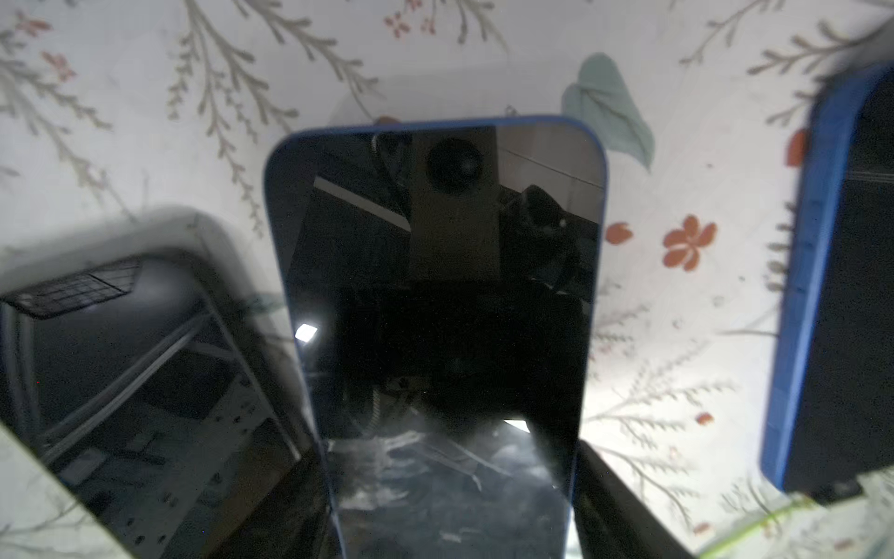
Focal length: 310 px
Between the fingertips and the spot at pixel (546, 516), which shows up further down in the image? the spot at pixel (546, 516)
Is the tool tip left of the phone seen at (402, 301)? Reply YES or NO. NO
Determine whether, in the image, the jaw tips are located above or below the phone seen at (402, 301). below
